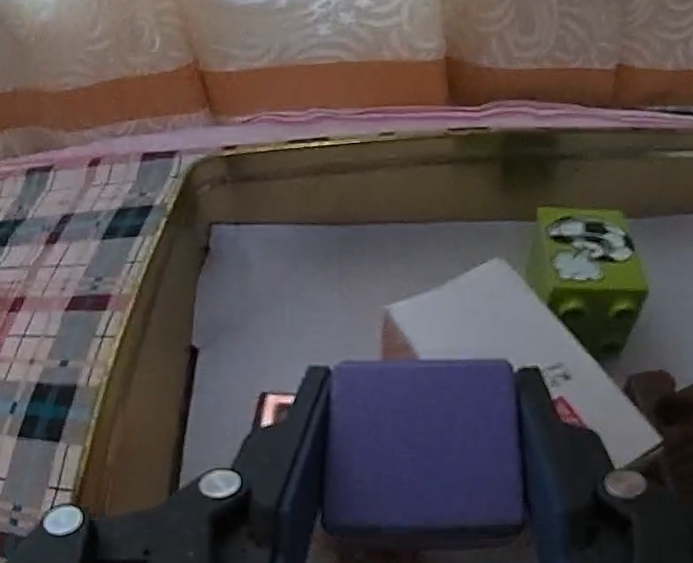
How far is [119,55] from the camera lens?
10.84 inches

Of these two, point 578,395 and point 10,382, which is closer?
point 578,395

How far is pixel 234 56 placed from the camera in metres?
0.283

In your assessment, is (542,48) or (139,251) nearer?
(139,251)

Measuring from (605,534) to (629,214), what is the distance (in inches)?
6.78

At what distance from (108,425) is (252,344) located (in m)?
0.069

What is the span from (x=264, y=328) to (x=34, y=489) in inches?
3.99

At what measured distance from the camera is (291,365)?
17.1cm

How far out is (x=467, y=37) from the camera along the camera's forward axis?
0.897 feet

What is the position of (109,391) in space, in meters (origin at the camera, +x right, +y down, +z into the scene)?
(-0.056, 0.026, 0.117)

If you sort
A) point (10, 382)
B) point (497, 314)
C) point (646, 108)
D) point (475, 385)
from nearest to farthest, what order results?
point (475, 385) → point (497, 314) → point (10, 382) → point (646, 108)

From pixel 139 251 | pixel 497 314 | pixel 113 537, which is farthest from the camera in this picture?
pixel 139 251

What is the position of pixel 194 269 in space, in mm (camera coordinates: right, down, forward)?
(-54, -4, 186)

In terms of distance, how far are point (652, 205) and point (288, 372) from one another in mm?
164

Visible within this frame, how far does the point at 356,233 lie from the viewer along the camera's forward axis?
0.207 meters

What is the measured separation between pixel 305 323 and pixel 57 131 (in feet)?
0.835

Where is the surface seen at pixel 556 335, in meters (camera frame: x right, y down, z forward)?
(0.056, 0.015, 0.138)

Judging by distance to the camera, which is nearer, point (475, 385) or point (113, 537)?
point (113, 537)

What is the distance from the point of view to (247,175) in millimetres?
190

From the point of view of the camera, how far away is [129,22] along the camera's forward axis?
0.260 meters

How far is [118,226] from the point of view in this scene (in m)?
0.246

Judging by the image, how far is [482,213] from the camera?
0.207 m

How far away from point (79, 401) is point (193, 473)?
0.199ft
